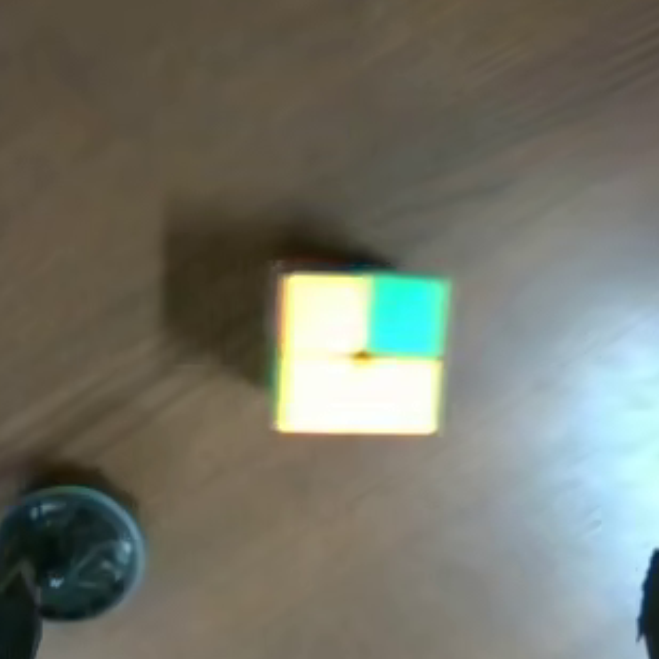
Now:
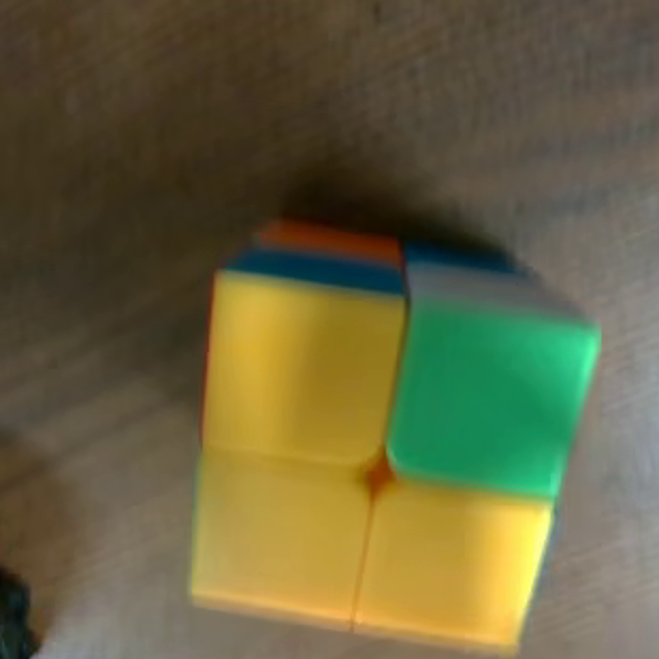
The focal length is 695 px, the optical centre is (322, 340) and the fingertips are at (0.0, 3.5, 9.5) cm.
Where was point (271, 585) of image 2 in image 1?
[318, 417]
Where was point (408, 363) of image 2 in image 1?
[371, 304]
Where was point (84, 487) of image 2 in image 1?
[173, 426]
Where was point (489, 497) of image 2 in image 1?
[412, 361]
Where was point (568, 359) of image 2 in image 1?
[441, 296]
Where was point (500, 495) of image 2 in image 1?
[417, 359]
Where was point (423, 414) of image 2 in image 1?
[379, 325]
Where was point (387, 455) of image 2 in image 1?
[365, 346]
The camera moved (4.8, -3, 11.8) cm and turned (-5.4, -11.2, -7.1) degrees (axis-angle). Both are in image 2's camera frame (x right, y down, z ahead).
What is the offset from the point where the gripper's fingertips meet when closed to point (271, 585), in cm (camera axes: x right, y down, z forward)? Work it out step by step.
Same point in image 1: (318, 417)
Lens distortion: small
Without the rotation = (318, 417) rotated by (5.4, 11.2, 7.1) degrees = (449, 359)
Disparity in y = 359 − 585 = -226 px
Pixels from centre = 359 − 340 = 19 px
Depth = (focal length × move down − pixels from centre × move ahead) ÷ disparity = (695 × (-3) − 19 × 11.8) ÷ (-226) = (-2085 − 224.2) ÷ (-226) = -2309.2 ÷ (-226) = 10.2 cm
Right of the camera = (x − centre x) × depth ÷ focal length = (271 − 322) × 10.2 ÷ 695 = -0.7 cm
Down from the camera = (y − centre y) × depth ÷ focal length = (585 − 340) × 10.2 ÷ 695 = 3.6 cm
From the fingertips = (right, down, depth) − fingertips = (-0.7, 3.6, 10.2) − (0.0, 3.5, 9.5) = (-0.7, 0.1, 0.7) cm
Would the fingertips close on that exact spot? maybe
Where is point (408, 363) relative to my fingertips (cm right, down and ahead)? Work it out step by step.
Same point in image 1: (371, 304)
Lens distortion: small
Without the rotation = (371, 304) rotated by (5.4, 11.2, 7.1) degrees = (521, 251)
Disparity in x = 521 − 408 = 113 px
Pixels from centre = 521 − 322 = 199 px
Depth = (focal length × move right − pixels from centre × move ahead) ÷ disparity = (695 × 4.8 − 199 × 11.8) ÷ 113 = (3336 − 2348.2) ÷ 113 = 987.8 ÷ 113 = 8.7 cm
Right of the camera = (x − centre x) × depth ÷ focal length = (408 − 322) × 8.7 ÷ 695 = 1.1 cm
Down from the camera = (y − centre y) × depth ÷ focal length = (363 − 340) × 8.7 ÷ 695 = 0.3 cm
From the fingertips = (right, down, depth) − fingertips = (1.1, 0.3, 8.7) − (0.0, 3.5, 9.5) = (1.1, -3.2, -0.8) cm
Would the fingertips close on that exact spot? no
